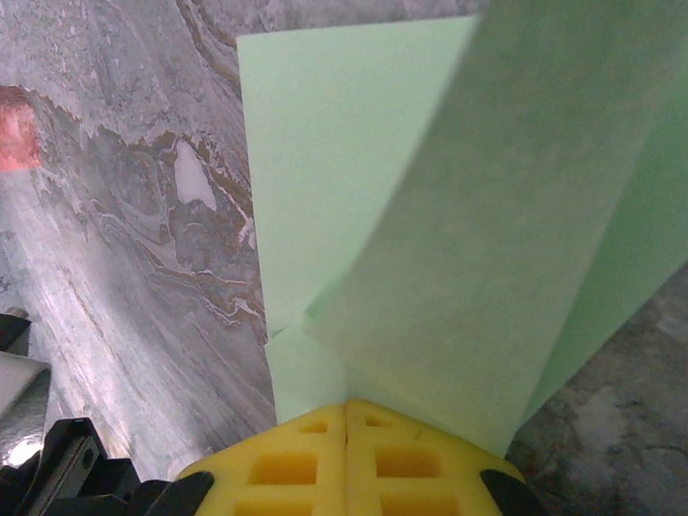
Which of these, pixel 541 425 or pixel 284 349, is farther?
pixel 284 349

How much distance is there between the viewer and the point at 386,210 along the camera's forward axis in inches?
2.76

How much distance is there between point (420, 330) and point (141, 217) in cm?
12.0

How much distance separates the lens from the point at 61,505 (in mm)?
115

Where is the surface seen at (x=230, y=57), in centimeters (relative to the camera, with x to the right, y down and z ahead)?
(-2.3, -4.1, 8.8)

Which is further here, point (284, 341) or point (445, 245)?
point (284, 341)

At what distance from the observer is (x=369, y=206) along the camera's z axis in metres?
0.072

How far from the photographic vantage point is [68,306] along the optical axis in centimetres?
31.3

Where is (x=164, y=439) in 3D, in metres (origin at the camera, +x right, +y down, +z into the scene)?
(-0.094, 0.095, 0.223)

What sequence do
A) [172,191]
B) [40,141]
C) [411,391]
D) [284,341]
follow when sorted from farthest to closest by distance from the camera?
[40,141]
[172,191]
[284,341]
[411,391]

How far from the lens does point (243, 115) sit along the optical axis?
0.299 ft

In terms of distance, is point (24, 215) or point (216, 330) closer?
point (216, 330)

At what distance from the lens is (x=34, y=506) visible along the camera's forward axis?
0.119m

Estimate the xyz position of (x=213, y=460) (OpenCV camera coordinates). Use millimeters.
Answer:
(-21, 32, 68)

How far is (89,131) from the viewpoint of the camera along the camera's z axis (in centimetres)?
16.5

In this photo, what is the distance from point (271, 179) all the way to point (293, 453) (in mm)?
52

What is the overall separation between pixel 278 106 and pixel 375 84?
0.024 metres

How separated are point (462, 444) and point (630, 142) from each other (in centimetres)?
5.1

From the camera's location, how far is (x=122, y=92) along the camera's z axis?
0.435 ft

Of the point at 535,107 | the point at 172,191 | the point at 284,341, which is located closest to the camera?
the point at 535,107

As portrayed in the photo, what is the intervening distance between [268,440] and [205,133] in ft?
0.235

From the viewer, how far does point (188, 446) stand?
0.640 feet
